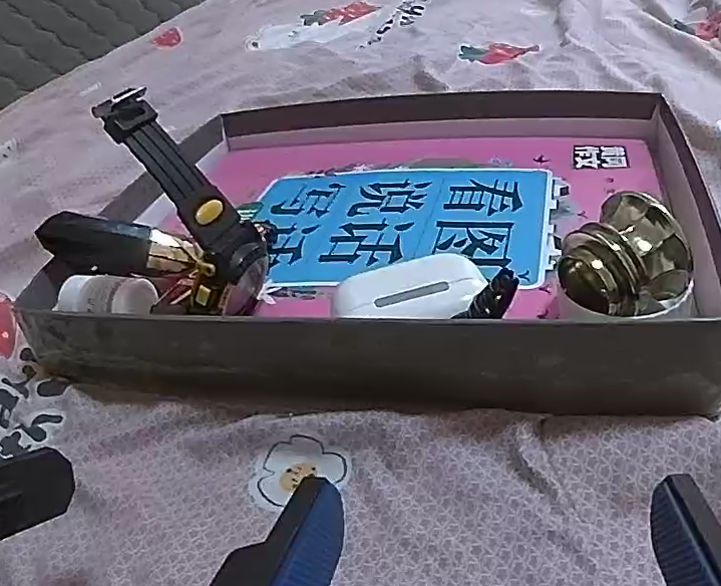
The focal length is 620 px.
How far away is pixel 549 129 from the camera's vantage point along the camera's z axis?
364 millimetres

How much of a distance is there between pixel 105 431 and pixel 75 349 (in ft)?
0.137

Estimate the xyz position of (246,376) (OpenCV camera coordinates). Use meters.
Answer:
(-0.044, 0.031, 0.229)

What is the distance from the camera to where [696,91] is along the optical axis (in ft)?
1.320

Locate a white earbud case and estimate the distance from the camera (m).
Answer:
[408,289], 0.222 m

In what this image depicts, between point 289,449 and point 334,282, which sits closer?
point 289,449

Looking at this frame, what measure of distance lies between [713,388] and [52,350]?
0.277m

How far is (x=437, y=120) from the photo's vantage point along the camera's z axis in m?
0.385

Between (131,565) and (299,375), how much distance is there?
9.1cm

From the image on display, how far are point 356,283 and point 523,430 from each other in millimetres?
84

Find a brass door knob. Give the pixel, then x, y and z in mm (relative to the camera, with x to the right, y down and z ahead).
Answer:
(629, 259), at (86, -12, 185)

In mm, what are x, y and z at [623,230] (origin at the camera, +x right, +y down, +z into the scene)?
(87, -22, 191)

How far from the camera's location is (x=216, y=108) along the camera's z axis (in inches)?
20.56

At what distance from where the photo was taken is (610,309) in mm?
191

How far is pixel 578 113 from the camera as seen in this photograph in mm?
354

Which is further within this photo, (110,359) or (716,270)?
(110,359)

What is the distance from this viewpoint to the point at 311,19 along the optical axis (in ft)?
2.378

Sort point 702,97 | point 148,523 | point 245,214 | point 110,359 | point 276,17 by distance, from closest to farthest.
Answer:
point 148,523 → point 110,359 → point 245,214 → point 702,97 → point 276,17

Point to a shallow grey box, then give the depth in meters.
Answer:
(388,364), 0.204 meters

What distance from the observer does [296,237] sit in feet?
1.033
